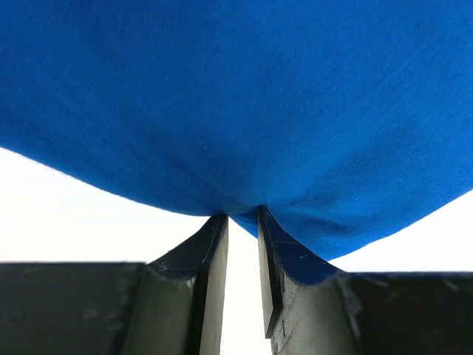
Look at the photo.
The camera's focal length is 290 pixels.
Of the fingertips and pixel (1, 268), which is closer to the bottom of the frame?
Pixel (1, 268).
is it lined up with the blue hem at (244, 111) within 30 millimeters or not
No.
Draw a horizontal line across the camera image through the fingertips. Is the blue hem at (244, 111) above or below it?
Above.
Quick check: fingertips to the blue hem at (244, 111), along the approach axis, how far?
6 millimeters.
